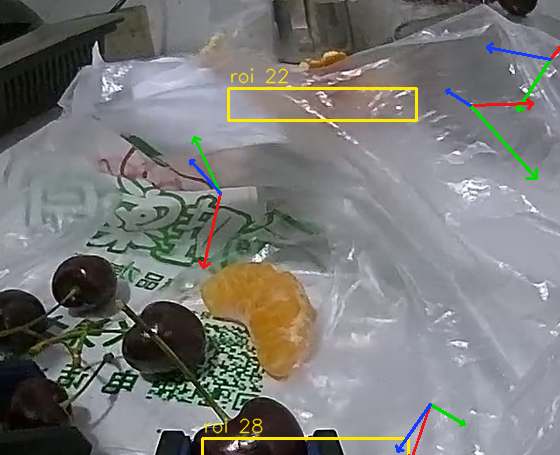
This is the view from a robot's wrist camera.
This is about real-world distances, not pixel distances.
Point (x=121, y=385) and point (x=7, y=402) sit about 5cm from each other.
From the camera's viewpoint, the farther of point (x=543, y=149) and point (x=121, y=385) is point (x=121, y=385).
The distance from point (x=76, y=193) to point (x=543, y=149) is 22cm.
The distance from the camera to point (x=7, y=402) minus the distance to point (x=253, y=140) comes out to -6cm.
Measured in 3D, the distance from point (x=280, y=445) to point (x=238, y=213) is 16cm.
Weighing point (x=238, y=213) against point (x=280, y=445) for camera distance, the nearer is point (x=280, y=445).
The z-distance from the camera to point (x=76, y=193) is 26cm.
